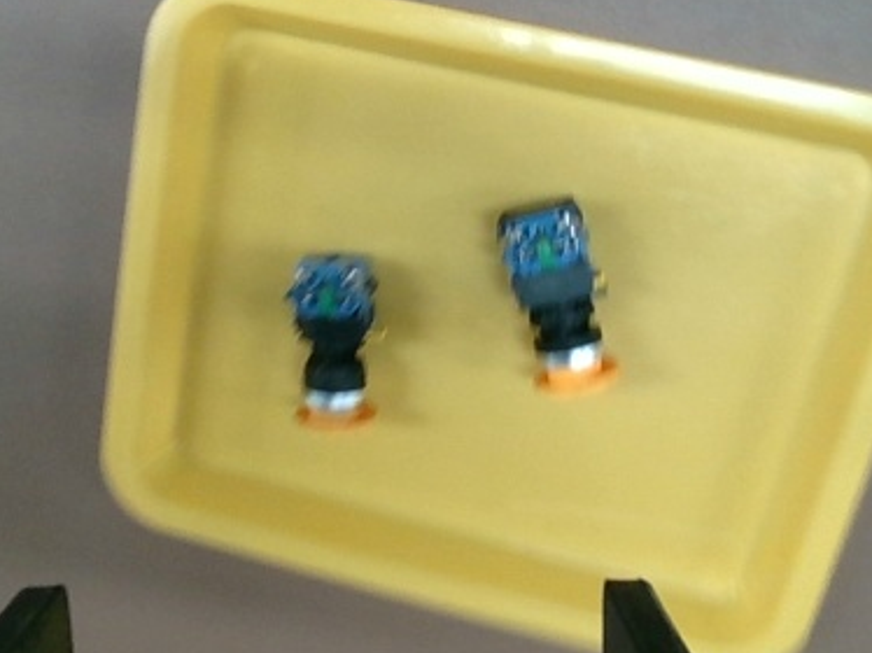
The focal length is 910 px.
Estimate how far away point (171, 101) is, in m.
0.393
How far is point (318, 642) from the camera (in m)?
0.469
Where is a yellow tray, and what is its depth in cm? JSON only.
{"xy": [777, 218], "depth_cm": 38.0}
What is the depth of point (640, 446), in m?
0.417
